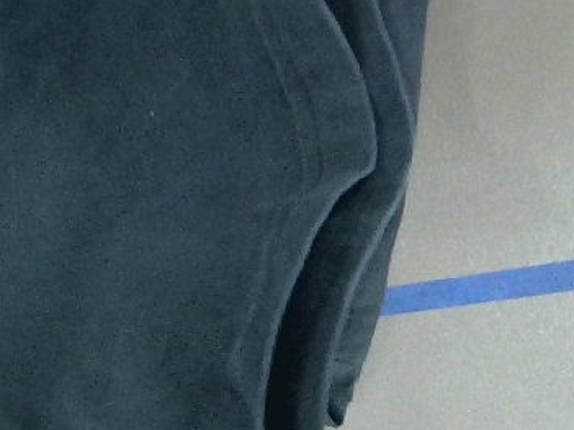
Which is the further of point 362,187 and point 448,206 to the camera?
point 448,206

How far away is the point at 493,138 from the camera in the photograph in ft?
0.701

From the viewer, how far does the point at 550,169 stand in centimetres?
21.6

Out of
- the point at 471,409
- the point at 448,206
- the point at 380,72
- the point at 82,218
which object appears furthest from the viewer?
the point at 471,409

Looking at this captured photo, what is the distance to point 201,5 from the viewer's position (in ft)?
0.579

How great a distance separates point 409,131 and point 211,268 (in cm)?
5.8

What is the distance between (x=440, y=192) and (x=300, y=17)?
77mm

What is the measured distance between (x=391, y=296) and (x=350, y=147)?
0.264 feet

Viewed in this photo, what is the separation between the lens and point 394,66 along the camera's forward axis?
17.6 cm

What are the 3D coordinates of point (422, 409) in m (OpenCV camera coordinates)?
(0.044, 0.064, 0.258)

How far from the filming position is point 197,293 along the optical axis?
19.0cm

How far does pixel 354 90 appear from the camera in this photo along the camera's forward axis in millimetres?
170

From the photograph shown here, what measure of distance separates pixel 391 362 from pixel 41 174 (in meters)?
0.127

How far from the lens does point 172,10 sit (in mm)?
179

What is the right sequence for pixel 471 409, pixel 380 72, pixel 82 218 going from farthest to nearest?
1. pixel 471 409
2. pixel 82 218
3. pixel 380 72

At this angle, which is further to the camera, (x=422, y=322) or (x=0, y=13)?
(x=422, y=322)

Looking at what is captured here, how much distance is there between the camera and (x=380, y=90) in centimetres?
17.6

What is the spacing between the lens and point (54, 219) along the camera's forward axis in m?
0.201

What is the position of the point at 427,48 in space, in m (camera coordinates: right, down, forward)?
(0.037, -0.044, 0.204)

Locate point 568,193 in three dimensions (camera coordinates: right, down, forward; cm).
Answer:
(7.8, -0.6, 21.9)

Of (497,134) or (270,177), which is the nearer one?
(270,177)

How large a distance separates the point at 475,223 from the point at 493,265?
0.015 metres
